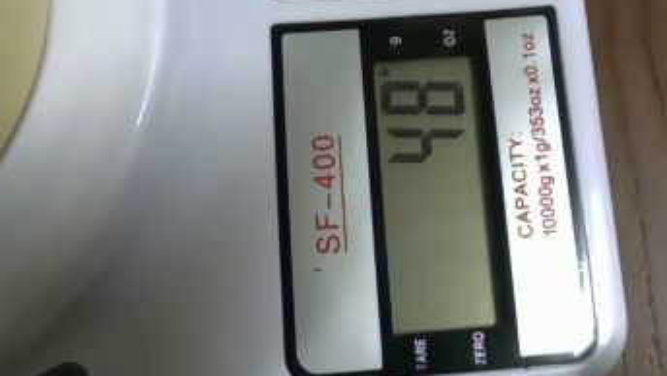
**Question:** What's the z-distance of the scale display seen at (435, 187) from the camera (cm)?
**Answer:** 11.6 cm

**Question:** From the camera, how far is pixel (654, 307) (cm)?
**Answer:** 12.0 cm

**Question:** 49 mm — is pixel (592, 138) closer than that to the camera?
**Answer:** nope

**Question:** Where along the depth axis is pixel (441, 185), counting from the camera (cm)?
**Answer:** 11.6 cm

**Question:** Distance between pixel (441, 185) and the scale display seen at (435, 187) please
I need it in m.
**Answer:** 0.001 m

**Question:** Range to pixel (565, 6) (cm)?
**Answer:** 12.0 cm

